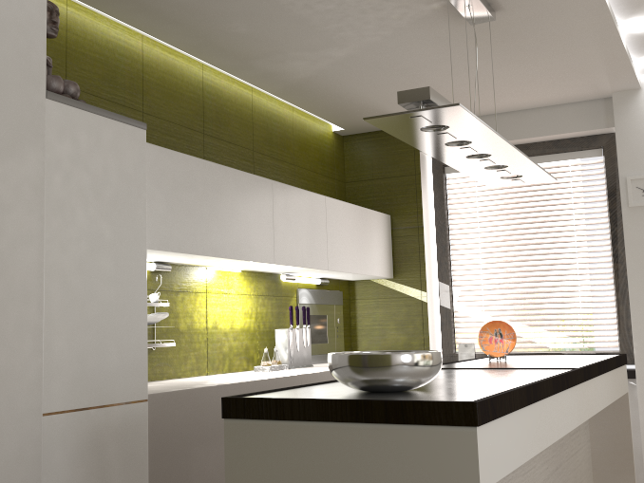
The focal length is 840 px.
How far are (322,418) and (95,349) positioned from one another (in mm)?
1042

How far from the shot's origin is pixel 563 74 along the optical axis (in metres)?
4.75

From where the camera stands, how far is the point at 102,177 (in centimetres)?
286

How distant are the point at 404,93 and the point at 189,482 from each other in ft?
5.45

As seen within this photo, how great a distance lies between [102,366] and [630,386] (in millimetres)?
3472

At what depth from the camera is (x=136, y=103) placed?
151 inches

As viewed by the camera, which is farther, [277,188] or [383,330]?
[383,330]

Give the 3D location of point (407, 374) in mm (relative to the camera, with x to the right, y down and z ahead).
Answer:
(219, 341, 2201)

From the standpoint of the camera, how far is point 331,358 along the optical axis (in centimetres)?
229

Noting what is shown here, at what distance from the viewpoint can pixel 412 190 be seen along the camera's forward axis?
5781 mm

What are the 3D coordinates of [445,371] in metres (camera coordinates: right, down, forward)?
(0.47, 0.49, 3.27)

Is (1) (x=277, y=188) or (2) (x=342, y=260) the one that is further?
(2) (x=342, y=260)

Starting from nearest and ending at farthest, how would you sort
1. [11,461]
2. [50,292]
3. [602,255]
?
[11,461] → [50,292] → [602,255]

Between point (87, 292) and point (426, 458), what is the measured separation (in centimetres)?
134

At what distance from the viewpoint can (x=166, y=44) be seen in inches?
160

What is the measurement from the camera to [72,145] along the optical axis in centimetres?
273

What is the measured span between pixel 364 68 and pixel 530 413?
253 cm

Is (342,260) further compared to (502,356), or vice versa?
(342,260)

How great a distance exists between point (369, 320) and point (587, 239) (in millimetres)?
1511

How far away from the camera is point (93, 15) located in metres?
3.59

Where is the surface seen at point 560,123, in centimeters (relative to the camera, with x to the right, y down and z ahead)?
(150, -74, 540)

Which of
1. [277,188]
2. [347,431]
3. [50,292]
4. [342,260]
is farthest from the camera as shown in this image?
[342,260]

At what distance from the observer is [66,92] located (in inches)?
119
